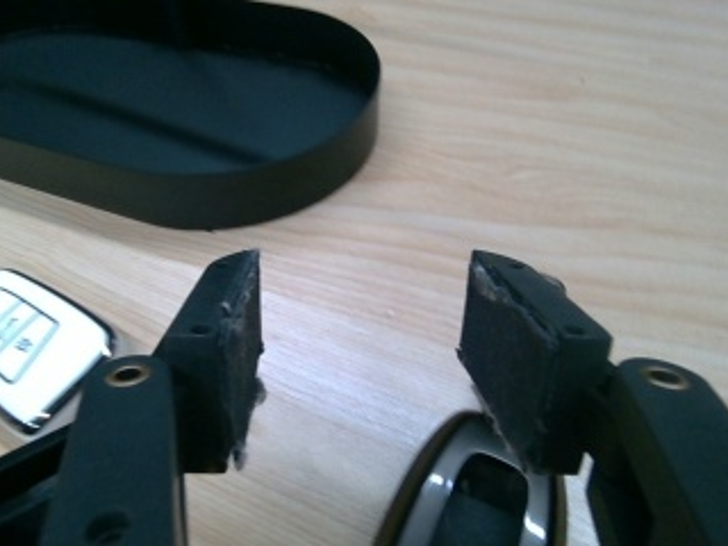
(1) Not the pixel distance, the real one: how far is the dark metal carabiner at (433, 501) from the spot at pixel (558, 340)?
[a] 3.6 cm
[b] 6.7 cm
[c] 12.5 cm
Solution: [b] 6.7 cm
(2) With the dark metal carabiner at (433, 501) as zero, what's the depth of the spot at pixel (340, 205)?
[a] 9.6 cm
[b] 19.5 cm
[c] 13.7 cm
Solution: [a] 9.6 cm
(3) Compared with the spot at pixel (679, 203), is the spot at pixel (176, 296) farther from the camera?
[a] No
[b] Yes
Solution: [a] No
